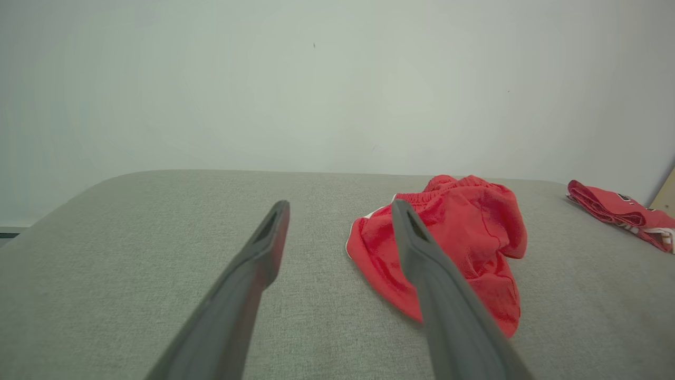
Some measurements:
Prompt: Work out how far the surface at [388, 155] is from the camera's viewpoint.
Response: 73.3 cm

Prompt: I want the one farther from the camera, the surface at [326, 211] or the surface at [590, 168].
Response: The surface at [590, 168]

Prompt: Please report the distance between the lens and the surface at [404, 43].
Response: 61.3 cm

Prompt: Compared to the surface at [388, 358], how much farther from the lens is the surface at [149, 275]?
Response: 3.8 cm

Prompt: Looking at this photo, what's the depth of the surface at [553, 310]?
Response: 24.6 cm

